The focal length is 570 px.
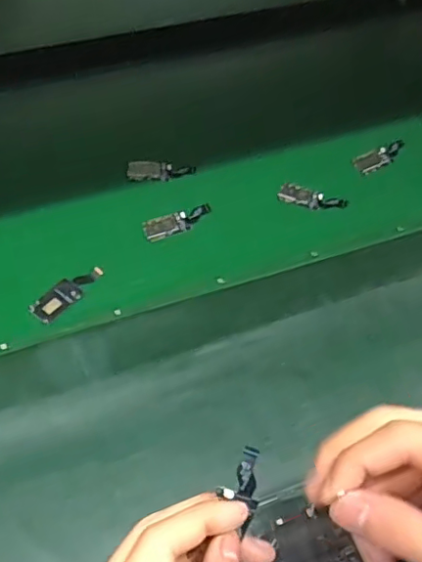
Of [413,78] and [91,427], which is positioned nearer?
[91,427]

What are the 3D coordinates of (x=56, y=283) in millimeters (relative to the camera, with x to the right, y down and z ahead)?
(-120, 3, 445)

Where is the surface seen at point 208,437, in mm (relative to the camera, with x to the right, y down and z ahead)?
(-2, 105, 379)

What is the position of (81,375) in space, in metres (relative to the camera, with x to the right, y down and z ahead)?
(-0.088, 0.065, 0.390)

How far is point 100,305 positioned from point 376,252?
224mm

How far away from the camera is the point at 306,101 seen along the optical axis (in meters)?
0.899

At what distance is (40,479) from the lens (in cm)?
35.5

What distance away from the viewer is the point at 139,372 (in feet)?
1.295

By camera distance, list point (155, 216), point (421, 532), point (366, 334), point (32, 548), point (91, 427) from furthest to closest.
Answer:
point (155, 216) > point (366, 334) > point (91, 427) > point (32, 548) > point (421, 532)

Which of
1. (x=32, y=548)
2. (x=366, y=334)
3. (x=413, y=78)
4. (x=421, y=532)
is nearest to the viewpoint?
(x=421, y=532)

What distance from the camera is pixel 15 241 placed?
471mm

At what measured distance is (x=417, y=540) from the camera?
22.3 cm

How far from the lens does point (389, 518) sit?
0.228m

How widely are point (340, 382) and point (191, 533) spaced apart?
0.193 meters

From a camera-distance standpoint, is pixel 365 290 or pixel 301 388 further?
pixel 365 290

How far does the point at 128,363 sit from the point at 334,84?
66.7cm

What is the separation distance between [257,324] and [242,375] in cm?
4.3

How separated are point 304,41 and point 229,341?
0.586 m

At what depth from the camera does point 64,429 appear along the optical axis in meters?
0.371

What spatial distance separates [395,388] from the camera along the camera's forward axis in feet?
1.343

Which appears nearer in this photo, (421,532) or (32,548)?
(421,532)

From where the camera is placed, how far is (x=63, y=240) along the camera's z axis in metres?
0.472

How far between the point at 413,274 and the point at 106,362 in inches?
9.85
